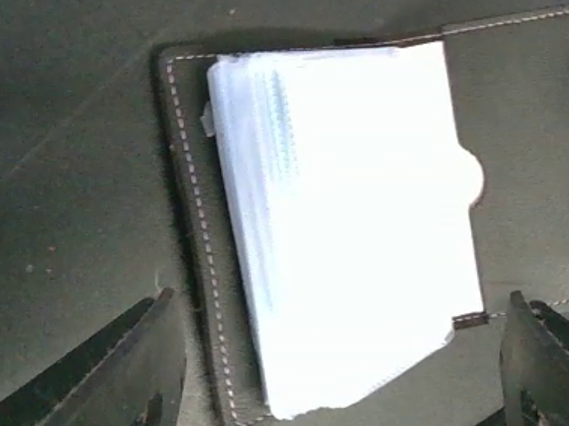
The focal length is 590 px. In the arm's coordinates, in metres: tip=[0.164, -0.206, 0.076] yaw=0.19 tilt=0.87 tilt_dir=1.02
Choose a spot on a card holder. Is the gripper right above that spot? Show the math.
Card holder: pixel (538, 104)
Where the gripper would land: (170, 286)
Error right in the image ≈ 0.107 m
Error up in the image ≈ 0.056 m
Image right, in the arm's axes = (cos(yaw), sin(yaw)) = (cos(0.19), sin(0.19)) = (0.982, 0.189)
Image up, in the arm's axes = (-sin(yaw), cos(yaw)) = (-0.189, 0.982)
Move = error right × image right + error up × image up = 0.107 × (0.982, 0.189) + 0.056 × (-0.189, 0.982) = (0.094, 0.075) m
Goal = tip + move = (0.164, -0.206) + (0.094, 0.075) = (0.258, -0.131) m
Distance to move = √(0.094² + 0.075²) = 0.120 m
Lined up (within 0.02 m)? 0.120 ≥ 0.02, so no
